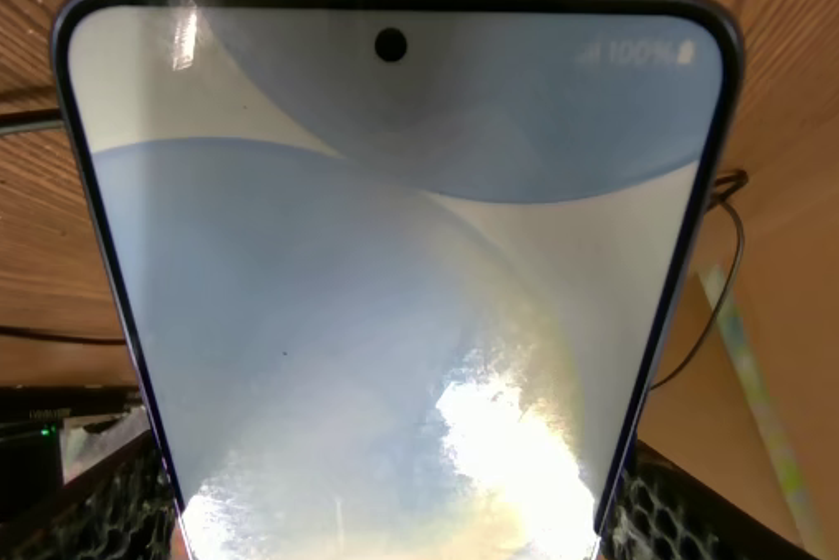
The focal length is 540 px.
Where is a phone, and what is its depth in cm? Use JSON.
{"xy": [397, 166], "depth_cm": 6.5}
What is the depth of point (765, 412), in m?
0.831
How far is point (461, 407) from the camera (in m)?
0.082
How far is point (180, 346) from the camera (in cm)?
7.7
